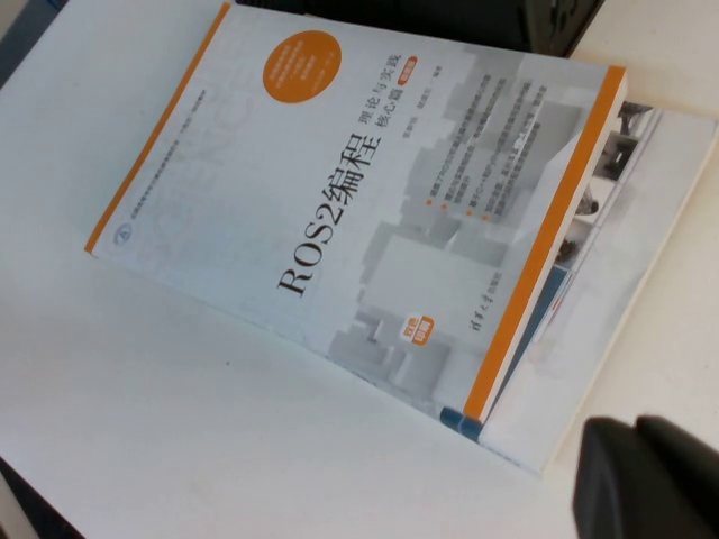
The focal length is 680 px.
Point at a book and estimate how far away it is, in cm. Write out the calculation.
Pixel: (361, 190)
Edges: (284, 337), (415, 36)
Apparent span = √((415 − 284)² + (337 − 36)²) = 328 px
Real span ≈ 18.6 cm
Depth = focal length × real span ÷ apparent span = 680 × 18.6 ÷ 328 = 38.6 cm
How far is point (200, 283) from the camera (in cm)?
38.3
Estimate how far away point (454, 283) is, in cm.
32.9
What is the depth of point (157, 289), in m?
0.440
